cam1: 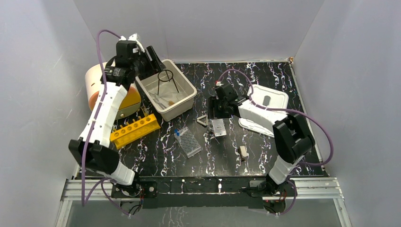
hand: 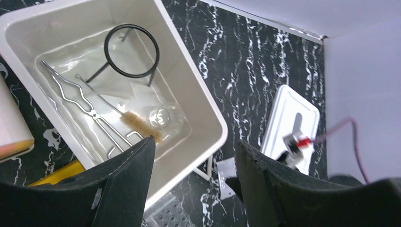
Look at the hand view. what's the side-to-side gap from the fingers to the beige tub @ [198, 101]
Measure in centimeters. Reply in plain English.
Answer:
Probably 0.6 centimetres to the right.
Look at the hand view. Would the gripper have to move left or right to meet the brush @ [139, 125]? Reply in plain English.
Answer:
Pretty sure it's left.
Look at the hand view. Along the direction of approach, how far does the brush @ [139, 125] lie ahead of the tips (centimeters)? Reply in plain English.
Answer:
Around 17.4 centimetres forward.
